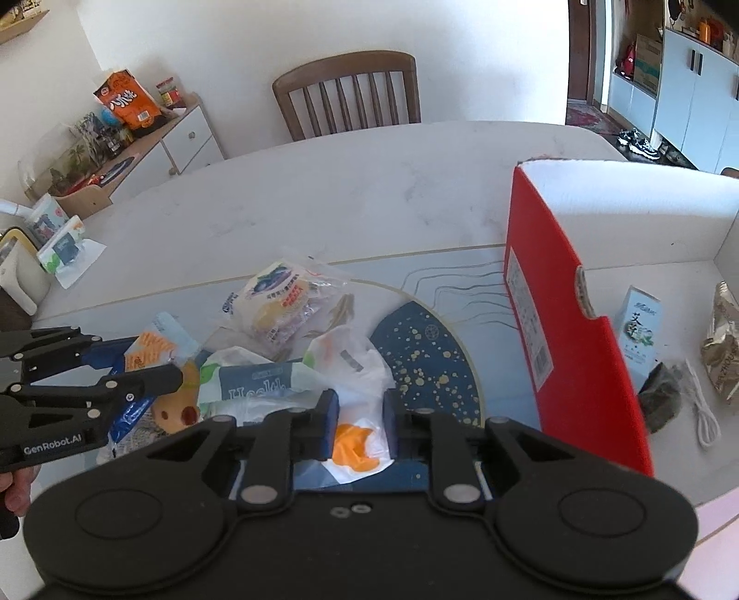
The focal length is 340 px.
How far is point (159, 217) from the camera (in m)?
0.47
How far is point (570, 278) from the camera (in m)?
0.14
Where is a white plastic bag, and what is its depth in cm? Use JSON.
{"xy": [342, 355], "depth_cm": 15.3}
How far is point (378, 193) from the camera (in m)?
0.37
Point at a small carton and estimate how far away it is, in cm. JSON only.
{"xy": [637, 323], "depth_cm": 18.1}
